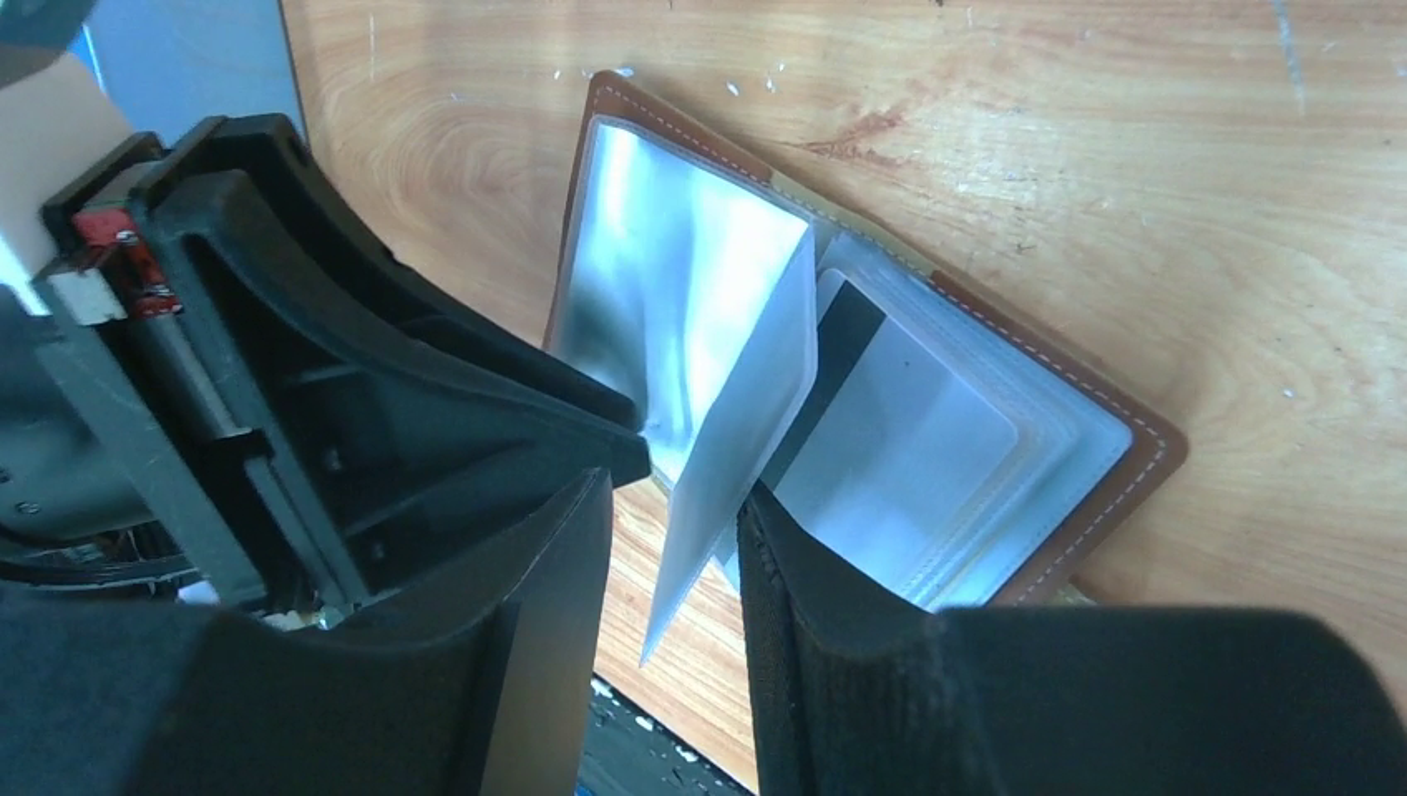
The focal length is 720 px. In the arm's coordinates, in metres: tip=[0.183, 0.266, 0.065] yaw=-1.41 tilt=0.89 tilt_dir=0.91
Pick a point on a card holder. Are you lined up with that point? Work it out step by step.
Card holder: at (691, 228)
Spot straight below the gripper: (787, 435)
Offset right in the picture ≈ -0.027 m
Offset up in the picture ≈ 0.051 m
Picture right, in the arm's axes = (cos(yaw), sin(yaw)) = (cos(-1.41), sin(-1.41)) = (0.160, -0.987)
Picture up, in the arm's axes = (-sin(yaw), cos(yaw)) = (0.987, 0.160)
Move = offset right × picture right + offset up × picture up = -0.027 × (0.160, -0.987) + 0.051 × (0.987, 0.160) = (0.046, 0.035) m
Target = tip + move = (0.183, 0.266) + (0.046, 0.035) = (0.229, 0.301) m
Distance to move = √(0.046² + 0.035²) = 0.058 m
Lined up (within 0.02 m)? 0.058 ≥ 0.02, so no
